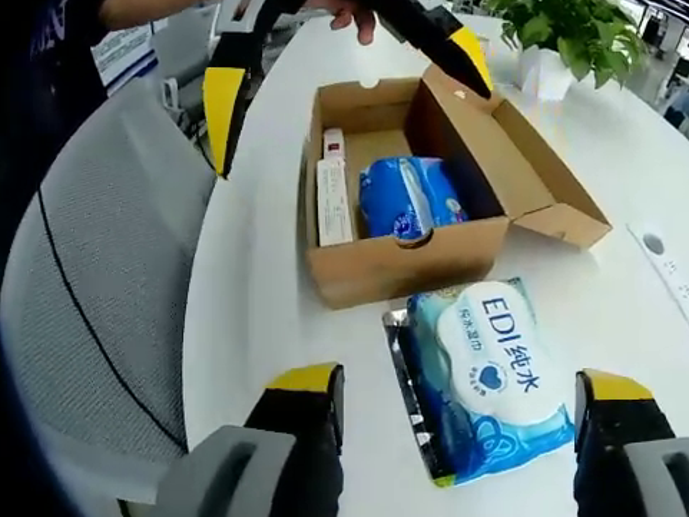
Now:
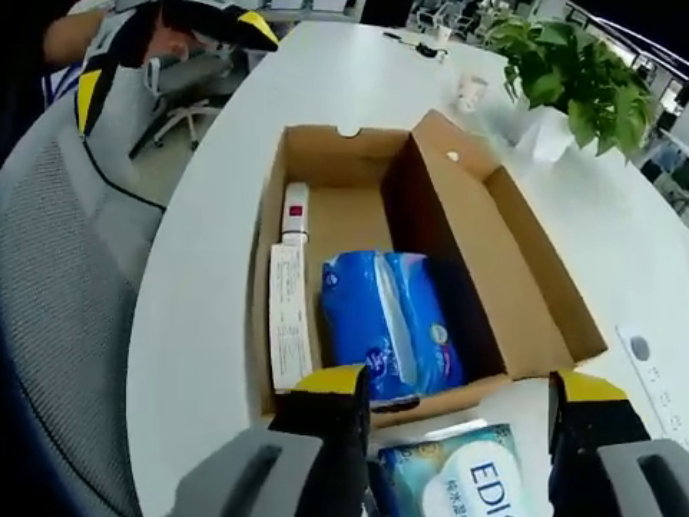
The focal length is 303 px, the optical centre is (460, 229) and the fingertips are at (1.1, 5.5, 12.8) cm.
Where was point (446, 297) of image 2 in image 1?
[459, 184]
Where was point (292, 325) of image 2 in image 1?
[336, 206]
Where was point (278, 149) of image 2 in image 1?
[314, 104]
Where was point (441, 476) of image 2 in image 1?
[455, 305]
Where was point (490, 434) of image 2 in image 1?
[502, 281]
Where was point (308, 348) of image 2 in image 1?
[349, 220]
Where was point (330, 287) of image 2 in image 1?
[365, 187]
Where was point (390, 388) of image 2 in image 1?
[412, 235]
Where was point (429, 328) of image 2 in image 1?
[445, 201]
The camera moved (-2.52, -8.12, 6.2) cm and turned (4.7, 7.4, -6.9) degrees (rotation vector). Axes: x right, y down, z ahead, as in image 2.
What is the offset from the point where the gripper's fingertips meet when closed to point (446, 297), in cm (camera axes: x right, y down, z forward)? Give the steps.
Same point in image 1: (459, 184)
Lens distortion: small
With the camera's turn undone = (459, 184) rotated by (-4.7, -7.4, 6.9) degrees = (424, 207)
Disparity in y = 207 - 297 = -90 px
Pixels from centre = 207 - 229 = -22 px
Depth = (focal length * move down - pixels from centre * move ahead) / disparity = (303 * (-8.12) - (-22) * 6.2) / (-90) = (-2460.36 - (-136.4)) / (-90) = -2323.96 / (-90) = 25.8 cm
Right of the camera = (x - centre x) * depth / focal length = (446 - 460) * 25.8 / 303 = -1.2 cm
Down from the camera = (y - centre y) * depth / focal length = (297 - 229) * 25.8 / 303 = 5.8 cm
Offset = (right, down, depth) - fingertips = (-1.2, 5.8, 25.8) - (1.1, 5.5, 12.8) = (-2.3, 0.3, 13.0) cm
Between the fingers? no
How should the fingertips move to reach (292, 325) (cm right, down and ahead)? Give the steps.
Same point in image 1: (336, 206)
Lens distortion: too large to triangulate
Depth by eye ≈ 17.3 cm
Right of the camera ≈ -11.2 cm
Down from the camera ≈ 6.4 cm
Offset = (right, down, depth) - fingertips = (-11.2, 6.4, 17.3) - (1.1, 5.5, 12.8) = (-12.3, 0.9, 4.5) cm
Between the fingers? no
